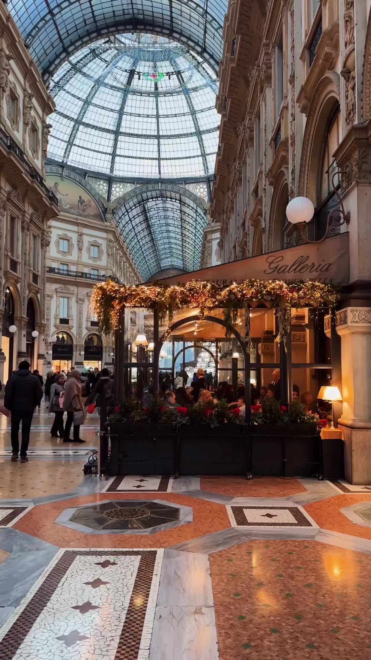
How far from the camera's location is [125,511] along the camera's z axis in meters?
6.16

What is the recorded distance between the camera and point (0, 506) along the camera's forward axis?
6.46 meters

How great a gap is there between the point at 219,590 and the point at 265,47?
1535cm

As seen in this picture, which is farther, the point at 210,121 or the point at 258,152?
the point at 210,121

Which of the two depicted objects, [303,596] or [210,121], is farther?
[210,121]

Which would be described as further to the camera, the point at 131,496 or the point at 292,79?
the point at 292,79

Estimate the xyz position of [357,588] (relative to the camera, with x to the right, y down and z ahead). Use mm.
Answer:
(1324, 1988, 3963)

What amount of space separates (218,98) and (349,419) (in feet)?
74.8

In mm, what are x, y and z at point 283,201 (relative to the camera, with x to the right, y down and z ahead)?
(2629, -3449, 13797)

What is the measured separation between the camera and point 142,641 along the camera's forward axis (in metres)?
3.19

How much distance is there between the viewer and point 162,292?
28.2ft

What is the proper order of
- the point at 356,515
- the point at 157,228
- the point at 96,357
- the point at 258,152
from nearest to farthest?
the point at 356,515 → the point at 258,152 → the point at 96,357 → the point at 157,228

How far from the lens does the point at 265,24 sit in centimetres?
1537

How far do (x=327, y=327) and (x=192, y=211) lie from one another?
192 feet

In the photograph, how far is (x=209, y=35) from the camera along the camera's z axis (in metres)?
37.1

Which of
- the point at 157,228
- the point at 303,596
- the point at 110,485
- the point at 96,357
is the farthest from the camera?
the point at 157,228

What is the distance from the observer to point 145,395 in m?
8.89

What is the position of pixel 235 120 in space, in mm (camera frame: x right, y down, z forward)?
(2249, -9342, 23000)

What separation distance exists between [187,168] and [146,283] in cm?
5573

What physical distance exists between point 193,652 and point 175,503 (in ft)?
11.5

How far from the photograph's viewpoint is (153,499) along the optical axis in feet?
22.1

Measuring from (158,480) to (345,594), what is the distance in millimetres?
4355

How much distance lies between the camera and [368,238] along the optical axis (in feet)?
24.5
